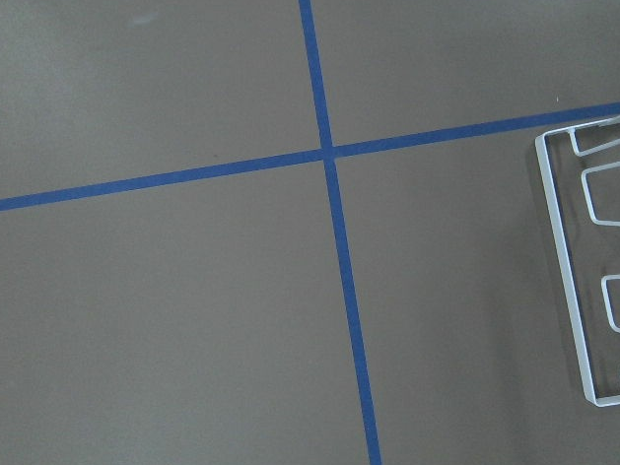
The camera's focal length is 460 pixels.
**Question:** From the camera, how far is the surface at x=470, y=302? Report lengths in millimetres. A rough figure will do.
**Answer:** 387 mm.

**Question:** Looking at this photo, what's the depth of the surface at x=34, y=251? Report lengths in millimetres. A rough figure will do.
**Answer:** 402 mm.

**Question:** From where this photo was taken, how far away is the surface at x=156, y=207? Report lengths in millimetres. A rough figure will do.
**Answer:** 399 mm.

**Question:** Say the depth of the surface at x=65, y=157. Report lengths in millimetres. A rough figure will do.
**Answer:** 402 mm.

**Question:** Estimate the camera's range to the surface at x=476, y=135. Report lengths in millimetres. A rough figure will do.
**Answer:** 390 mm.

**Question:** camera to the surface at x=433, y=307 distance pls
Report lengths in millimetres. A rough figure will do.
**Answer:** 388 mm.

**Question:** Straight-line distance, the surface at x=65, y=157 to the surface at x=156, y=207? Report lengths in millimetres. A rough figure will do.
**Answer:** 93 mm.

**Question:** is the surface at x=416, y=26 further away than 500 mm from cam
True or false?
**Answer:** False.

